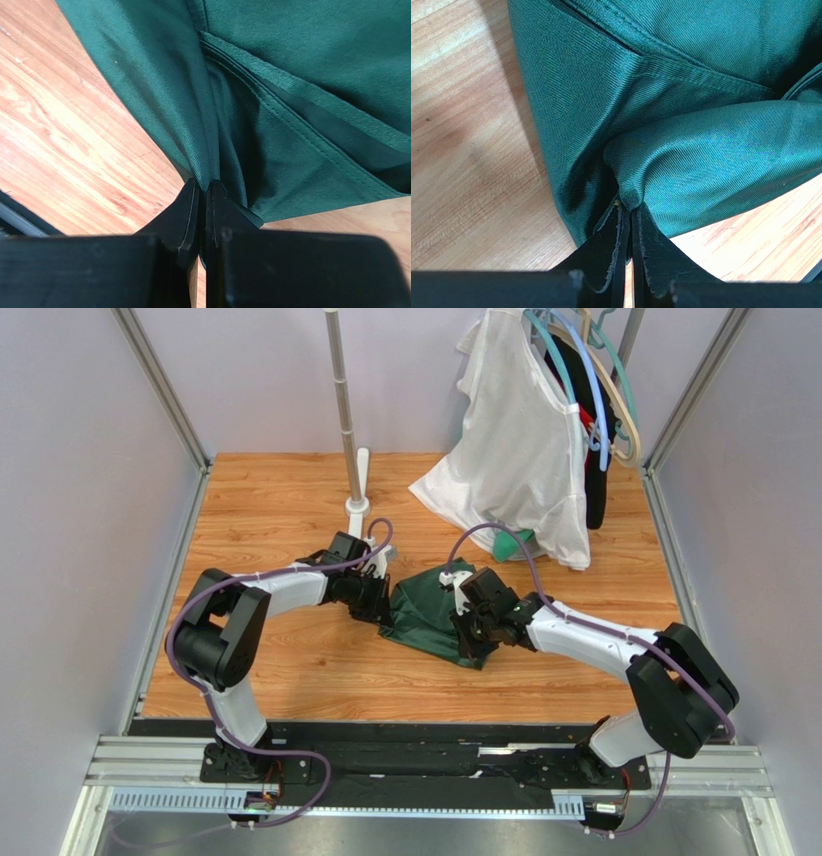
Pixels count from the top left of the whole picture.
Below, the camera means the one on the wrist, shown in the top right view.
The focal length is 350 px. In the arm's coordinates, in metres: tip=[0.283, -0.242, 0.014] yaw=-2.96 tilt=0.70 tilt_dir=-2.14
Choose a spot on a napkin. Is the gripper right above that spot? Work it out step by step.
Napkin: pixel (702, 142)
Spot straight below the gripper: (622, 201)
Error right in the picture ~ 0.028 m
Error up in the picture ~ 0.028 m
Picture right, in the arm's axes = (cos(yaw), sin(yaw)) = (cos(-2.96), sin(-2.96)) = (-0.984, -0.181)
Picture up, in the arm's axes = (-sin(yaw), cos(yaw)) = (0.181, -0.984)
Move = error right * picture right + error up * picture up = 0.028 * (-0.984, -0.181) + 0.028 * (0.181, -0.984) = (-0.022, -0.033) m
New position = tip + move = (0.283, -0.242) + (-0.022, -0.033) = (0.261, -0.275) m
Distance to move = sqrt((-0.022)**2 + (-0.033)**2) = 0.040 m
Lined up (within 0.02 m)? 0.040 >= 0.02, so no
